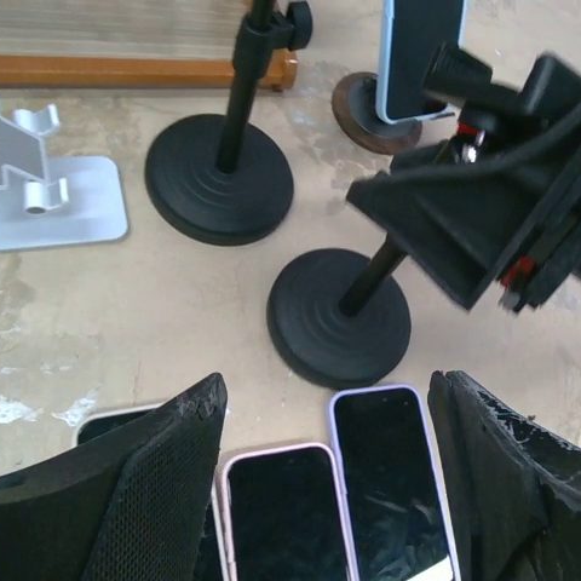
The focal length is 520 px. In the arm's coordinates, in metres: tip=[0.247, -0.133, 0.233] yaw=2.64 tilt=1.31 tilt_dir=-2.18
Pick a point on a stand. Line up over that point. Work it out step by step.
Stand: pixel (339, 326)
Where the gripper would land: (224, 474)
Offset right in the picture ≈ 0.068 m
Offset up in the picture ≈ 0.106 m
Picture right, in the arm's axes = (cos(yaw), sin(yaw)) = (cos(2.64), sin(2.64)) = (-0.877, 0.481)
Picture up, in the arm's axes = (-sin(yaw), cos(yaw)) = (-0.481, -0.877)
Move = offset right × picture right + offset up × picture up = 0.068 × (-0.877, 0.481) + 0.106 × (-0.481, -0.877) = (-0.111, -0.060) m
Goal = tip + move = (0.247, -0.133) + (-0.111, -0.060) = (0.136, -0.193) m
Distance to move = √((-0.111)² + (-0.060)²) = 0.126 m
Lined up already (within 0.02 m)? 0.126 ≥ 0.02, so no
